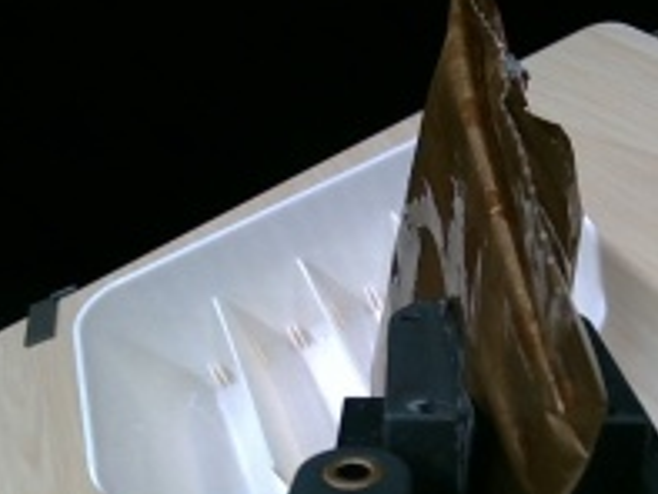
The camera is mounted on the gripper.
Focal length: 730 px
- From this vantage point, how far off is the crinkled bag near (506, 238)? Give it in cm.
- It's 7.6 cm away.
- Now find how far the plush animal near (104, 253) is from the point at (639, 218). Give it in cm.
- The camera can't see the plush animal from here.
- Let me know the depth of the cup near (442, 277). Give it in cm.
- This photo doesn't show any cup.
